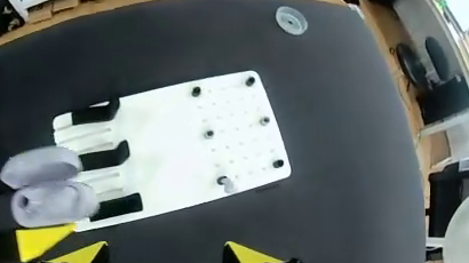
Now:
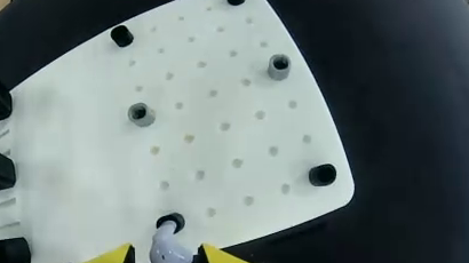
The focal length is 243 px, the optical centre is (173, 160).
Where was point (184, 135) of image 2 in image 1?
[225, 145]
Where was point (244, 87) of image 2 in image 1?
[249, 127]
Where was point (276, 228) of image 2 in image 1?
[260, 184]
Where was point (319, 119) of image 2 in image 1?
[277, 143]
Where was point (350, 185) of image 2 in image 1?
[289, 169]
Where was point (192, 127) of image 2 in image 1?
[228, 142]
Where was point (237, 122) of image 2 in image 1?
[246, 142]
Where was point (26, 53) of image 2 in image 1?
[112, 76]
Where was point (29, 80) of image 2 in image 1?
[125, 99]
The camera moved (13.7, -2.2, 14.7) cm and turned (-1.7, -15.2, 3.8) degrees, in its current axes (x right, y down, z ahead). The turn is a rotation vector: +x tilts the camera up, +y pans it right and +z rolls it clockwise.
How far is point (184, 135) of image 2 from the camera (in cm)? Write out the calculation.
Same point in image 1: (225, 145)
Lens distortion: small
With the camera's turn undone = (225, 145) rotated by (1.7, 15.2, -3.8) degrees = (297, 130)
Parallax in x = 297 − 184 = 113 px
Pixels from centre = 297 − 173 = 124 px
Depth = (focal length × move right − pixels from centre × move ahead) ÷ parallax = (243 × 13.7 − 124 × 14.7) ÷ 113 = (3329.1 − 1822.8) ÷ 113 = 1506.3 ÷ 113 = 13.3 cm
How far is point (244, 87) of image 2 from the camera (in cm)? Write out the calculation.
Same point in image 1: (249, 127)
Lens distortion: too large to triangulate
Depth ≈ 12.5 cm
